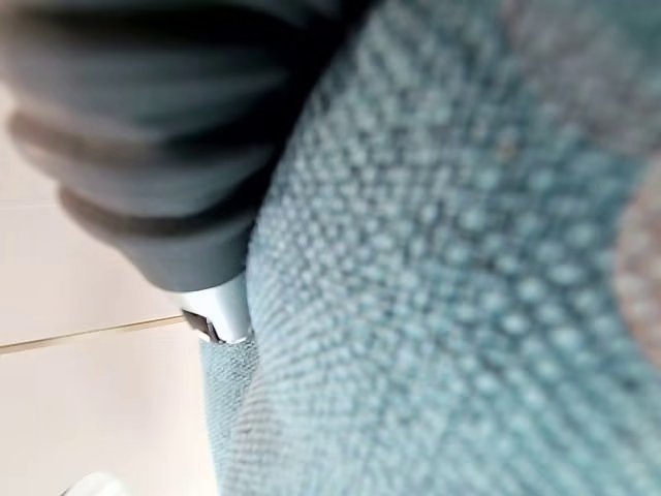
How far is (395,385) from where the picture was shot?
74mm

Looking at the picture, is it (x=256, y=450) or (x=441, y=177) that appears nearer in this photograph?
(x=441, y=177)

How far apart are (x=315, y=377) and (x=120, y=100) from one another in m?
0.080

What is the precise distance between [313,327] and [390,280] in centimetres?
2.7

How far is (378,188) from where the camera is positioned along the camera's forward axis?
65mm

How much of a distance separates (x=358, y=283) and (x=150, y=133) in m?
0.059

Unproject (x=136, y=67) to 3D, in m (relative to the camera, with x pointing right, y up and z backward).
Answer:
(-0.032, 0.035, -0.057)

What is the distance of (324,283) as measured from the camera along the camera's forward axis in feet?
0.271

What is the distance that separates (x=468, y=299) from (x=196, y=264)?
68 millimetres

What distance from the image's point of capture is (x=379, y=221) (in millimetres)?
69

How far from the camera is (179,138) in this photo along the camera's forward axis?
0.074 metres

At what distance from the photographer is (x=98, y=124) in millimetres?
75

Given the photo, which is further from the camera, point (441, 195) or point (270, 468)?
point (270, 468)

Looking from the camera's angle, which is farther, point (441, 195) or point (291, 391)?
point (291, 391)

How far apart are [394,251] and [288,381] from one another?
5.0cm

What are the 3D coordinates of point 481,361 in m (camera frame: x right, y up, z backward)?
(0.032, -0.019, -0.062)

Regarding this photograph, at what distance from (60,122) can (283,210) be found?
0.058 metres

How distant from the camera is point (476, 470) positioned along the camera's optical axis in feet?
0.209

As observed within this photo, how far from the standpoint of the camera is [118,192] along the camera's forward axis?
0.087 m

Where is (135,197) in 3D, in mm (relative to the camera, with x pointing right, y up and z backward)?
(-48, 17, -86)

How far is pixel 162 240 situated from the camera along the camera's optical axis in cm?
8.5
